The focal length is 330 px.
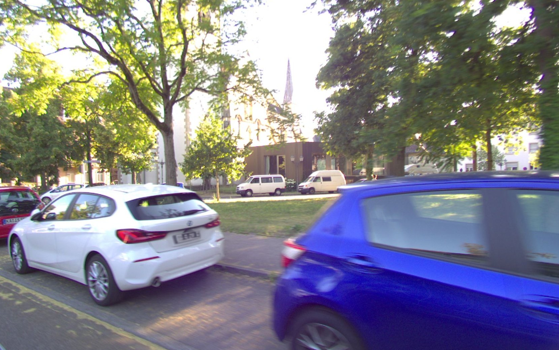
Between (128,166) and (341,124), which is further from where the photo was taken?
(128,166)

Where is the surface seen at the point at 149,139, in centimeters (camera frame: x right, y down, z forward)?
(-715, -189, 1797)

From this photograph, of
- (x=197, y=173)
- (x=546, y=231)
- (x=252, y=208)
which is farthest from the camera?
(x=197, y=173)

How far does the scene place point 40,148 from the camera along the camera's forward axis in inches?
1134

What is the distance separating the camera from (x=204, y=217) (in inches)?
177

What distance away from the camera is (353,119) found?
18621 millimetres

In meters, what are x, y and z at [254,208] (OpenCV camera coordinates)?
(-1.10, 1.41, 14.16)

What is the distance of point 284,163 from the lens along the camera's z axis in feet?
158

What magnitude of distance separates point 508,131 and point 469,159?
64.1 ft

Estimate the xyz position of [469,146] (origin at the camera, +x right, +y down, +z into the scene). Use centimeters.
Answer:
(796, -114, 1462)

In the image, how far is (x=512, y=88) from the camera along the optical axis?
9.16 metres

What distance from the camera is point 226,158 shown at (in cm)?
2195

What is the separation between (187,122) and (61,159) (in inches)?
541

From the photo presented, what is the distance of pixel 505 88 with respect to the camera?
8657mm

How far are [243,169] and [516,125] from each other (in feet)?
84.9

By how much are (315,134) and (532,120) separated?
18877 millimetres

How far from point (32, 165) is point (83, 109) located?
1633 cm

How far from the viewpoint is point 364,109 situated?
664 inches

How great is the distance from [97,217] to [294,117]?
11.9m

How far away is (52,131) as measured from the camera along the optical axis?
96.0 feet

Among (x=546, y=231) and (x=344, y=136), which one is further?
(x=344, y=136)

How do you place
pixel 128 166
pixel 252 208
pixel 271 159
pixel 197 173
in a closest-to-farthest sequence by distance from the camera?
pixel 252 208, pixel 197 173, pixel 128 166, pixel 271 159

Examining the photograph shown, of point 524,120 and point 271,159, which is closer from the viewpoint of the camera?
point 524,120
